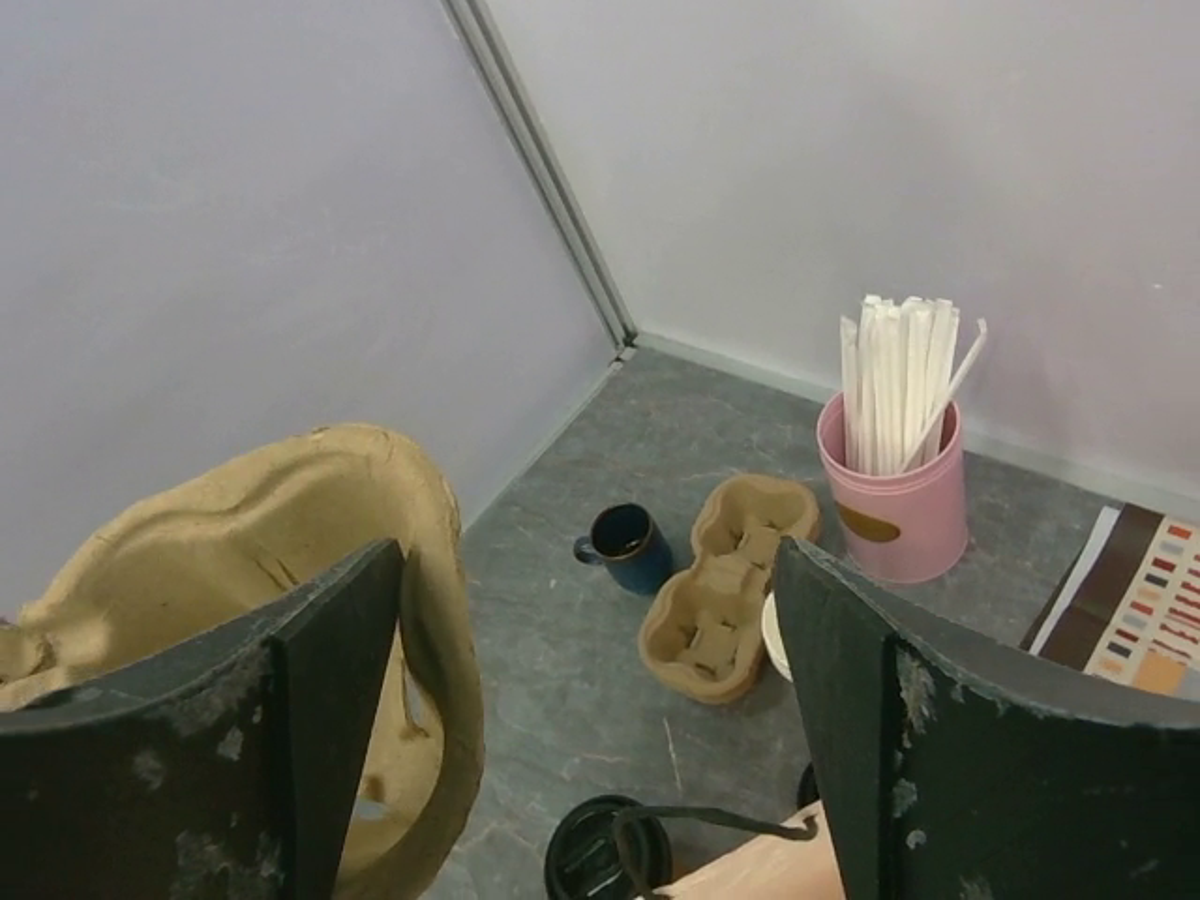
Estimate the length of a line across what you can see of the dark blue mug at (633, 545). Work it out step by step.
True span ~ 6.5 cm
Opposite edges: (611, 572), (653, 522)
Span in the image = sqrt((653 - 611)**2 + (572 - 522)**2) = 65 px
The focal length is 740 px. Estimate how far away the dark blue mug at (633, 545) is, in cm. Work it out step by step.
Depth = focal length * true span / span in the image = 740 * 6.5 / 65 = 74.0 cm
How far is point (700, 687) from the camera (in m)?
0.58
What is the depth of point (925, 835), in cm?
8.1
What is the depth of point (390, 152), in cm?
74.1
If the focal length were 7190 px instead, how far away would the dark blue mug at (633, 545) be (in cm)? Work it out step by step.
Depth = focal length * true span / span in the image = 7190 * 6.5 / 65 = 719.0 cm
